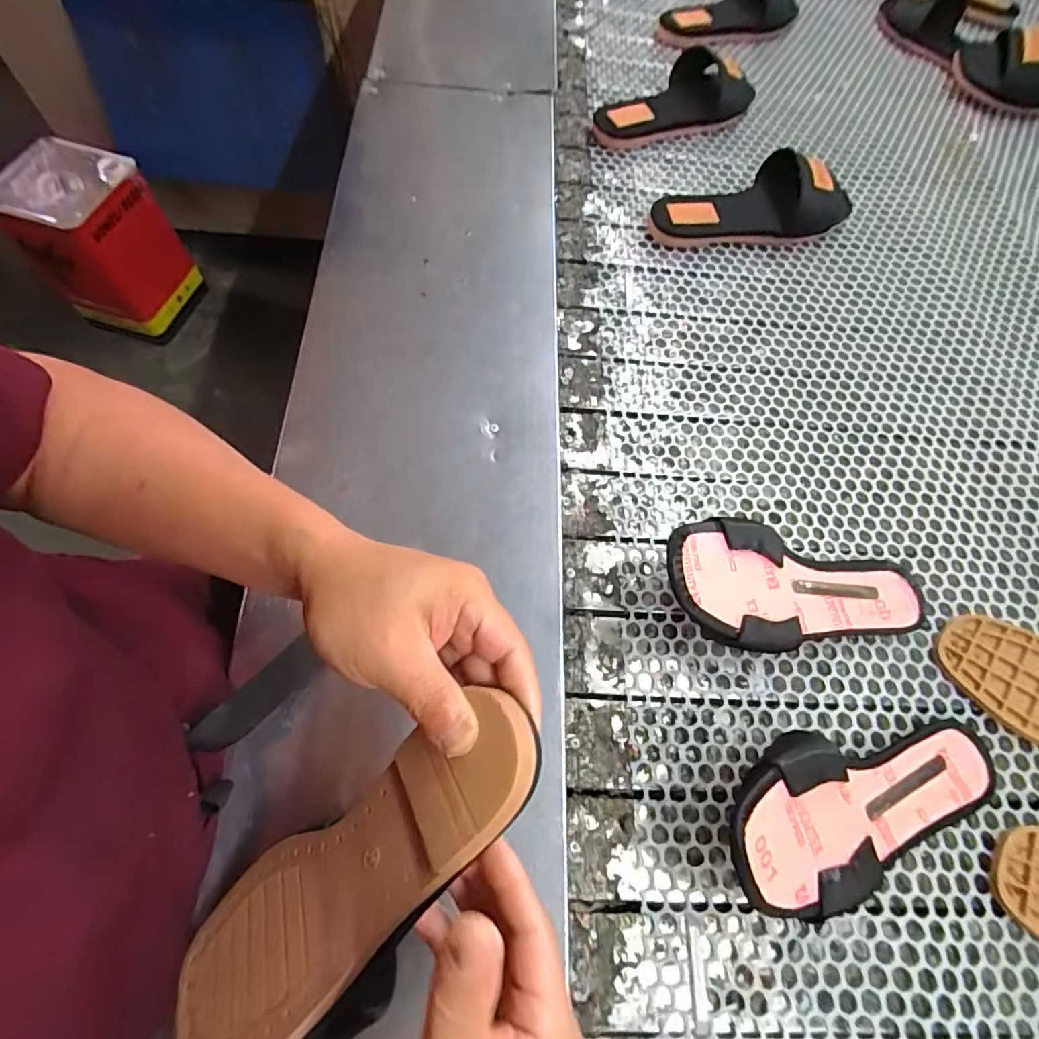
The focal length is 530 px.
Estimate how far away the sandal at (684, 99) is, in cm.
67.9
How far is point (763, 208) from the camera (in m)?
0.568
